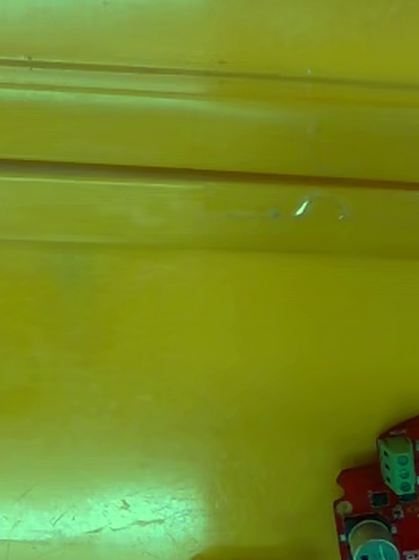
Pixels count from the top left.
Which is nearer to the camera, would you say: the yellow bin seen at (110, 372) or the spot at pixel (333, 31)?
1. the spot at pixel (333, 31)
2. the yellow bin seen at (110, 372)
1. the spot at pixel (333, 31)
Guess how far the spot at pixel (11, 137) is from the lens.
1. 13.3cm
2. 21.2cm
1. 13.3cm
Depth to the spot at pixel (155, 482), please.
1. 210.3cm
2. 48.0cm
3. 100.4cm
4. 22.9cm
4. 22.9cm
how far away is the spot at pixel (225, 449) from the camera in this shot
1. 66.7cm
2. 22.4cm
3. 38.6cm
2. 22.4cm
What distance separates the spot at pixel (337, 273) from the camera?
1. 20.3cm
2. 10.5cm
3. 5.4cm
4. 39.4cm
1. 20.3cm
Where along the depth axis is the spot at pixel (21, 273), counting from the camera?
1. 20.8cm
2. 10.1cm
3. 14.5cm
1. 20.8cm
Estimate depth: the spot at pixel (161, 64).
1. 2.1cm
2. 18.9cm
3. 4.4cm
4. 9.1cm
2. 18.9cm
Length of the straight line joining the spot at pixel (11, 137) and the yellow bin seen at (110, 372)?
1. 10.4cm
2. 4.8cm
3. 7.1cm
1. 10.4cm
